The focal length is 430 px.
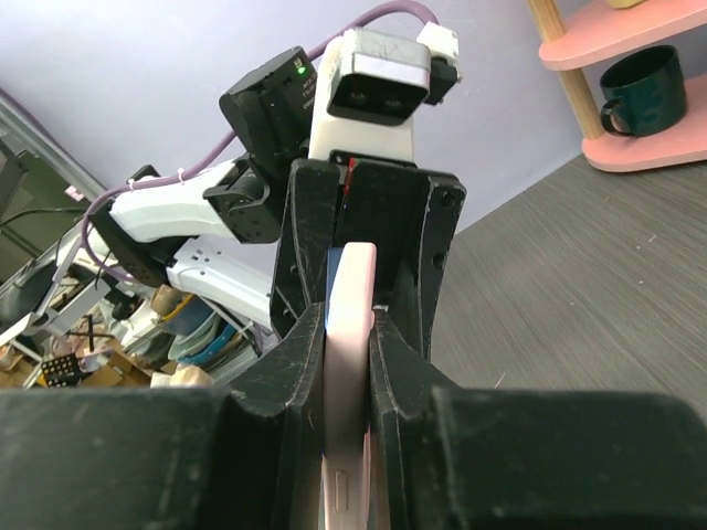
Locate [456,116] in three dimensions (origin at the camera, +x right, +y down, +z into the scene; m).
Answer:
(0.169, -0.246, 0.716)

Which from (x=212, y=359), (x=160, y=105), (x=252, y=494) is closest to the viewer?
(x=252, y=494)

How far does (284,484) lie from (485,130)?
0.76 metres

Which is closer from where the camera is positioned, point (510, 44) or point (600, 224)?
point (600, 224)

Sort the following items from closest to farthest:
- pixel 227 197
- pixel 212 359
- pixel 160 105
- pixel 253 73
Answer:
pixel 253 73, pixel 227 197, pixel 160 105, pixel 212 359

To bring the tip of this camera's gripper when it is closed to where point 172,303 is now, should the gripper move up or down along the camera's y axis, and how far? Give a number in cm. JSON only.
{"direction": "down", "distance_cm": 5.9}

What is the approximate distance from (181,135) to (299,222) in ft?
1.87

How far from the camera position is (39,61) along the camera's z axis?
0.62 m

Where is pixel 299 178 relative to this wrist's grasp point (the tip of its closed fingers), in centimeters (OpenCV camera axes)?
(-2.3, -5.9, 5.5)

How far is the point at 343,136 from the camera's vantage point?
0.730 ft

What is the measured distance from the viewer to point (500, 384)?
48.3 cm

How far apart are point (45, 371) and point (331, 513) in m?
3.80

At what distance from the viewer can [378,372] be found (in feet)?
0.28

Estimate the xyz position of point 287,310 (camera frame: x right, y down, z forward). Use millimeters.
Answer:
(-38, 26, 243)

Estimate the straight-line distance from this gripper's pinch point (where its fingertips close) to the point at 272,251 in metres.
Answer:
0.69

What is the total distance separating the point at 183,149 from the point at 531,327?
1.909 feet

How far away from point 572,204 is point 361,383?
611 mm

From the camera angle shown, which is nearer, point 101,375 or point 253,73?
point 253,73

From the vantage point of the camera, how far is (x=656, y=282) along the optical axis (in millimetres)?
456

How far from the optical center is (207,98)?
2.167 feet

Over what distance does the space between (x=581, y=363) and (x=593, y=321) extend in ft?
0.18

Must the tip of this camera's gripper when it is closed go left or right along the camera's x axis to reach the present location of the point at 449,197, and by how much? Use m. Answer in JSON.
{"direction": "right", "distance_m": 0.052}

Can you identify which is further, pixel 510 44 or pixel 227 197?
pixel 510 44

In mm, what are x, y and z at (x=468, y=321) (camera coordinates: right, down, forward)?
(153, 77, 584)

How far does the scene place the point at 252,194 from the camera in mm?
336

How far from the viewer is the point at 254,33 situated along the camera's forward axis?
0.62 meters

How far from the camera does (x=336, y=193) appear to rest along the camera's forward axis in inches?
8.37
